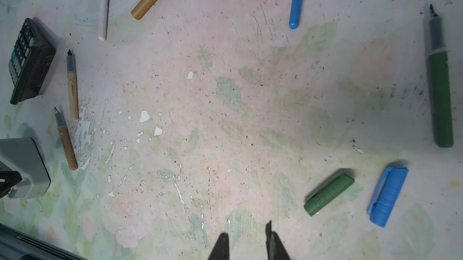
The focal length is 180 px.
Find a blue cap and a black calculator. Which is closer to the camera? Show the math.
Blue cap: pixel (379, 209), depth ≈ 17.6 cm
Black calculator: pixel (33, 53), depth ≈ 33.5 cm
Compare the depths: 17.6 < 33.5
Closer: blue cap
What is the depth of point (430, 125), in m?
0.17
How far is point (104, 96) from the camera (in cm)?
31.5
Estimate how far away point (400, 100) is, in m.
0.18
